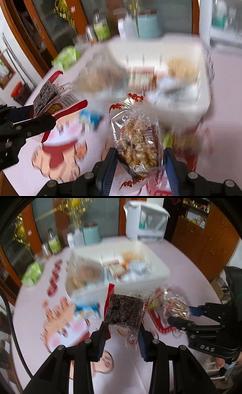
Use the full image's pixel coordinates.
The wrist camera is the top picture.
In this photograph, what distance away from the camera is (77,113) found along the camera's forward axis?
1.192 feet

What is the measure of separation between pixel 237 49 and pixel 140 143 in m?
0.55

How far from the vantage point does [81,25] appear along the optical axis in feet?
2.29

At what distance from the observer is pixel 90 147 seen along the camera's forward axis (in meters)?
0.28

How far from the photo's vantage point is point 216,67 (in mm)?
344

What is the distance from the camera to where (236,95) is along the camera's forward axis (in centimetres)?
25.5

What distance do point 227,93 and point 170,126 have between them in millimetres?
201

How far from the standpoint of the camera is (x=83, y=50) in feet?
2.23

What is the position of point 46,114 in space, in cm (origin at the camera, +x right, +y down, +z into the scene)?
(-10.1, 1.8, 15.3)

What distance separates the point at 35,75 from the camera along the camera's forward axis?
130.3cm

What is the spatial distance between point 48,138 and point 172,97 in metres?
0.36

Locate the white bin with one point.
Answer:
(181,102)

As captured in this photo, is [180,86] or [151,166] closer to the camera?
[151,166]

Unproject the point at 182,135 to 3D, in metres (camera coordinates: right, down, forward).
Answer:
(0.113, 0.068, 0.211)

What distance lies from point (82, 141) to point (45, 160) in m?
0.14

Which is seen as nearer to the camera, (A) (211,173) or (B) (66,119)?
(A) (211,173)

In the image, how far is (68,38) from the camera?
93.0cm

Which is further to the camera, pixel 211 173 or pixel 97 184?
pixel 211 173

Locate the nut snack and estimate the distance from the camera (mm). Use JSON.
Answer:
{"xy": [137, 140], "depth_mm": 103}
